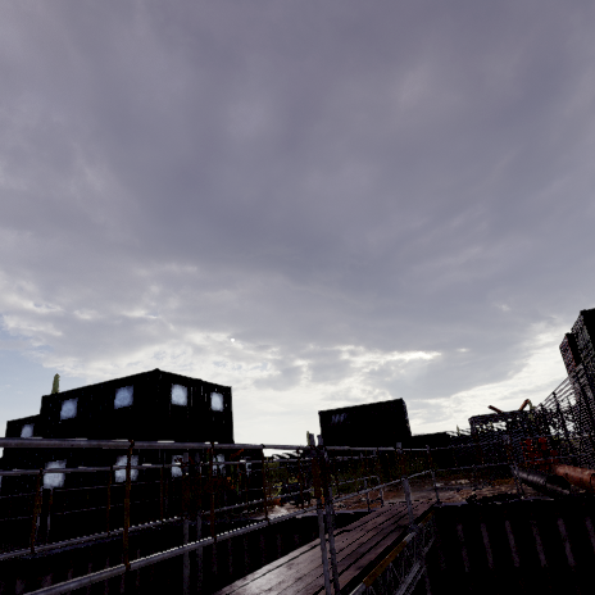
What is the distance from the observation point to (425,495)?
11.8 meters

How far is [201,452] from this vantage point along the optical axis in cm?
1598

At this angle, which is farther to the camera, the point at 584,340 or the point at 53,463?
the point at 584,340

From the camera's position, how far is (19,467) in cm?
1281

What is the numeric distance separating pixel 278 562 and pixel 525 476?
848 centimetres

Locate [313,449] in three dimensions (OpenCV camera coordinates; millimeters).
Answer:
(150, 1422, 3696)

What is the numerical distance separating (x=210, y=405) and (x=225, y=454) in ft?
7.29

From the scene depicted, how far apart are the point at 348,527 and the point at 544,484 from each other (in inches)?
171

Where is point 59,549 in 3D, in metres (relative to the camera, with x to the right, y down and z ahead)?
(-5.59, 5.97, 9.39)

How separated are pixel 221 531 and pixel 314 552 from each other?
664 centimetres

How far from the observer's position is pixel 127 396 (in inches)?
599

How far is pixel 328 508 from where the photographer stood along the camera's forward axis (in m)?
3.66

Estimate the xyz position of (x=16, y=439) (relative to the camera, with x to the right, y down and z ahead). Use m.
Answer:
(-0.98, 0.50, 1.42)

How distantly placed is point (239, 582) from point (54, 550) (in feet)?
24.9

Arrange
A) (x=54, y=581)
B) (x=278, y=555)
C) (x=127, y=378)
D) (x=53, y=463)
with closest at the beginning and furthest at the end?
(x=54, y=581) < (x=278, y=555) < (x=53, y=463) < (x=127, y=378)

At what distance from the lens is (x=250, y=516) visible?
1213cm

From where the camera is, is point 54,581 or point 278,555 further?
point 278,555

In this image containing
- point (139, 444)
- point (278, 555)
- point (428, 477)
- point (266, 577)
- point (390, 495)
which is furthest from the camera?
point (428, 477)

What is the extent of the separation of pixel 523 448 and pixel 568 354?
14.6ft

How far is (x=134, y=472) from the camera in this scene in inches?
507

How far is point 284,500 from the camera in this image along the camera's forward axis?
13853 millimetres

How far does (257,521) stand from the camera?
35.2ft

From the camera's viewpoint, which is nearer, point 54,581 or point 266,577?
point 266,577
